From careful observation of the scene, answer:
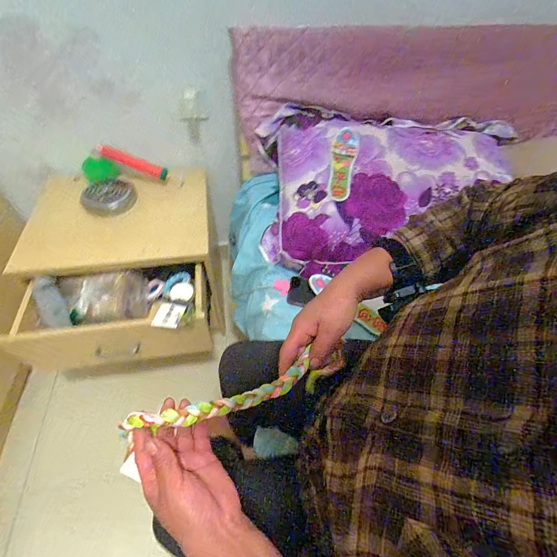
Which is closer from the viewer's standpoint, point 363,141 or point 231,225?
point 363,141

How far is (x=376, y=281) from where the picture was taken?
36.7cm

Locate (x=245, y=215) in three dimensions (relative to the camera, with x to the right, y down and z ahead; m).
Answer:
(-0.105, -0.198, 0.953)

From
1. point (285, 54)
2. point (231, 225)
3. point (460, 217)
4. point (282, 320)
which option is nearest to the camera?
point (460, 217)

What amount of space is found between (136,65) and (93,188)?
34.7 cm

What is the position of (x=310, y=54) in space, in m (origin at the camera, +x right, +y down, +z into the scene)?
(0.077, -0.540, 0.734)

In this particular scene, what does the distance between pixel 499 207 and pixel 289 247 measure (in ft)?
1.595

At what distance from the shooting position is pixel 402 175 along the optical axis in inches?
31.33

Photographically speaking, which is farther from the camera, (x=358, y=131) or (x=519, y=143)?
(x=519, y=143)

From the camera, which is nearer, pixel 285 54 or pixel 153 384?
pixel 285 54

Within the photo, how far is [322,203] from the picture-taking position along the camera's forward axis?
750 mm

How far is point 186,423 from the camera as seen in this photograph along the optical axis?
310 mm

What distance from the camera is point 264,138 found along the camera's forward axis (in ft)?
2.846

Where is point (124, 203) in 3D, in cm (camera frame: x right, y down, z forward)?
(-44.1, -21.5, 87.5)

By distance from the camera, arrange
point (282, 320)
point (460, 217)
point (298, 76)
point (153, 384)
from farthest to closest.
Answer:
point (153, 384) → point (298, 76) → point (282, 320) → point (460, 217)

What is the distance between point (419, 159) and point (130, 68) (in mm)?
786

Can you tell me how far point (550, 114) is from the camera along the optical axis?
38.91 inches

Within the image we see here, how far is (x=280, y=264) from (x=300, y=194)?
7.35 inches

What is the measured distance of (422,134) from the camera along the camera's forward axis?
0.883 m

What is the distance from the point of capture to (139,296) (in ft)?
2.733

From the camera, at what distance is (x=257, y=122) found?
0.854m

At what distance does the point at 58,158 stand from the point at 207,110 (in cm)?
50.2

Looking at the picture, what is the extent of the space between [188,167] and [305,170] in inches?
17.52
